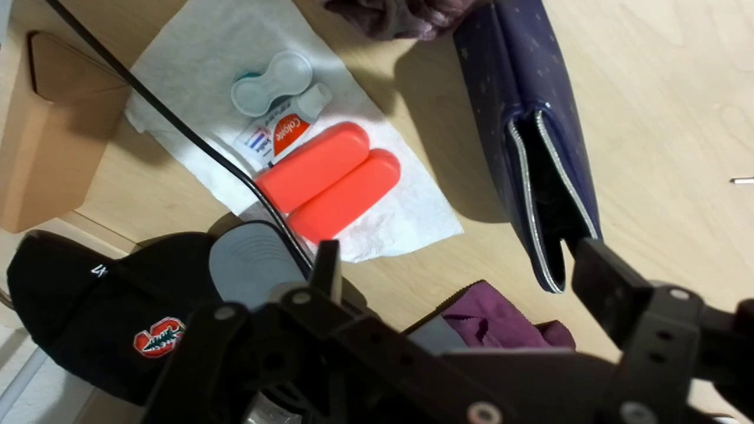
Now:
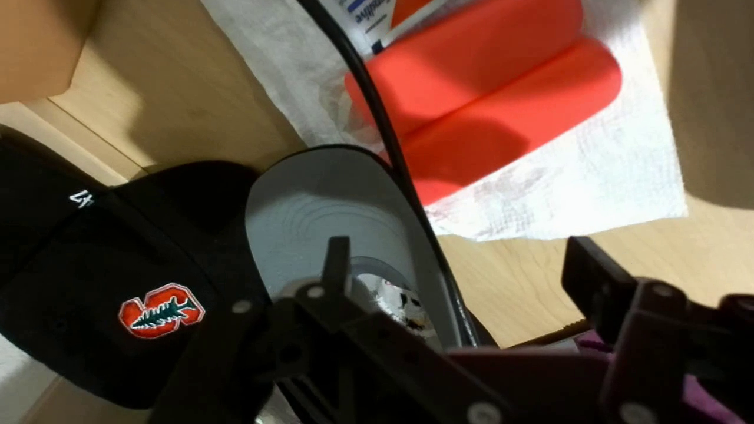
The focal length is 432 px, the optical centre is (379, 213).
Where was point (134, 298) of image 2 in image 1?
[142, 331]
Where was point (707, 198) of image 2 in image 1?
[479, 219]
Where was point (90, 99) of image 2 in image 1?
[98, 206]
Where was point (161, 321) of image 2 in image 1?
[163, 344]
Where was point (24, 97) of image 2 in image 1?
[59, 213]
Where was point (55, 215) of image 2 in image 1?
[82, 284]
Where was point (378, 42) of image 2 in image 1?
[270, 162]
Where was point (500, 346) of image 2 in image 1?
[401, 328]
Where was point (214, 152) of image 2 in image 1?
[184, 228]
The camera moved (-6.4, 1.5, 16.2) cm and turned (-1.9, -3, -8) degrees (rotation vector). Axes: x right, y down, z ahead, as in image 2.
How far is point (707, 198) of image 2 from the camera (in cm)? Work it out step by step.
Same point in image 1: (479, 219)
Lens distortion: small
With the camera's turn undone = (479, 219) rotated by (1.9, 3, 8) degrees = (502, 220)
Parallax in x = 502 - 707 = -205 px
Pixels from centre = 502 - 379 = 123 px
Depth = (focal length * move right - pixels from centre * move ahead) / parallax = (432 * (-6.4) - 123 * 16.2) / (-205) = (-2764.8 - 1992.6) / (-205) = -4757.4 / (-205) = 23.2 cm
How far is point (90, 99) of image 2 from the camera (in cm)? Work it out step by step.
Same point in image 1: (98, 206)
Lens distortion: small
With the camera's turn undone = (98, 206) rotated by (1.9, 3, 8) degrees = (133, 156)
Parallax in y = 156 - 99 = 57 px
Pixels from centre = 156 - 213 = -57 px
Depth = (focal length * move down - pixels from centre * move ahead) / parallax = (432 * 1.5 - (-57) * 16.2) / 57 = (648 - (-923.4)) / 57 = 1571.4 / 57 = 27.6 cm
